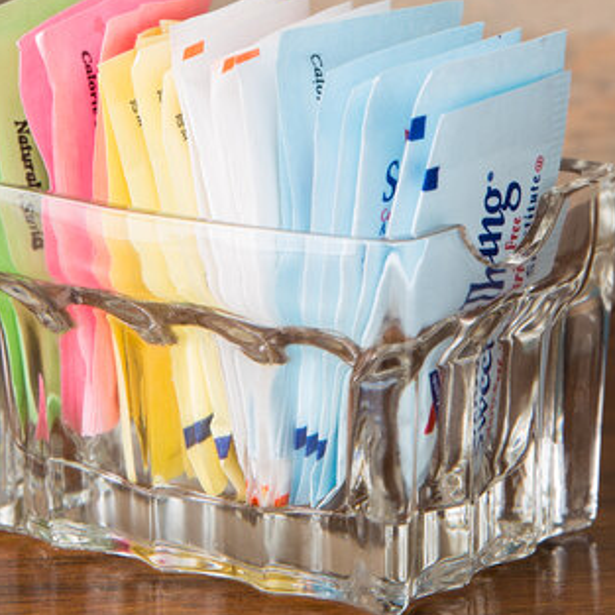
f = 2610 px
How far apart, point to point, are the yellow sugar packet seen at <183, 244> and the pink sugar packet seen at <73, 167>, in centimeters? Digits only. 2.4
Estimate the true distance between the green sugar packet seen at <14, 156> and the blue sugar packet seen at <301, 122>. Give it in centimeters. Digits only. 4.9
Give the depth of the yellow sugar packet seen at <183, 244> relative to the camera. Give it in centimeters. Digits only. 36.2
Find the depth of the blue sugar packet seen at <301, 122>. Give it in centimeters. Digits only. 35.6
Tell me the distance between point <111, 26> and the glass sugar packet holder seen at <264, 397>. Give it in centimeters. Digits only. 5.8
